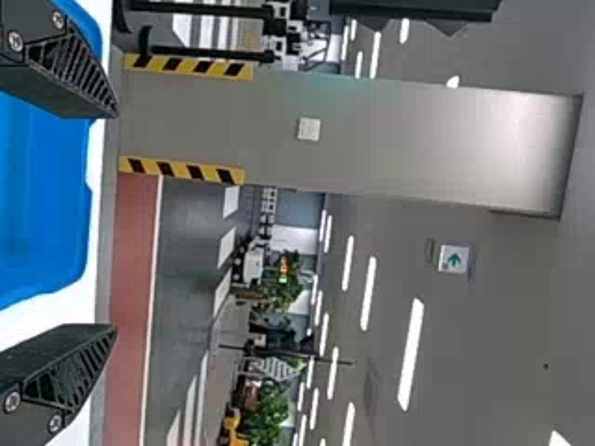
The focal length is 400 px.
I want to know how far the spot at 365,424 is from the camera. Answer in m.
6.24

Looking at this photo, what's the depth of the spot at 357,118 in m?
2.43

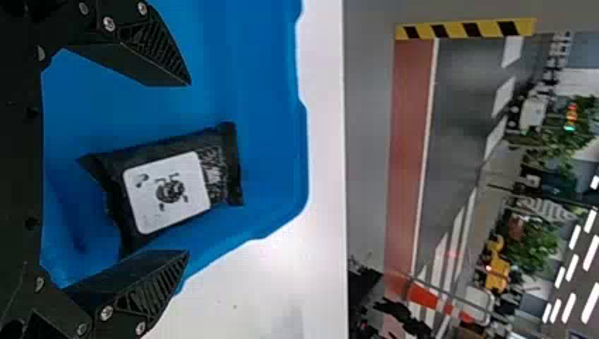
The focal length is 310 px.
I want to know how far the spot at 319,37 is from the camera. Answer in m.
0.42

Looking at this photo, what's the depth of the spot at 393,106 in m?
2.44

